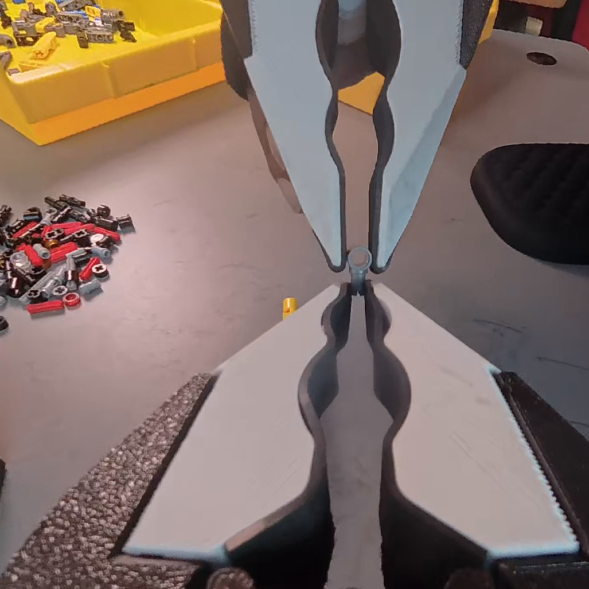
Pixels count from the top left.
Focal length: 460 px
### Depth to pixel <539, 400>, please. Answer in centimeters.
The camera is 8.2 centimeters from pixel <539, 400>.

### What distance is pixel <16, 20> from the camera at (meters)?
Its depth is about 0.505 meters.

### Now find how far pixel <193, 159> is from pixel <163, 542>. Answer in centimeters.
Just about 33.6 centimeters.

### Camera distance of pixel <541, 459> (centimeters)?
7.0 centimeters or so.

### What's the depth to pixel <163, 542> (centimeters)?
Pixel <163, 542> sits about 6.5 centimeters away.

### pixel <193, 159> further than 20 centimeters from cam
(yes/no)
yes

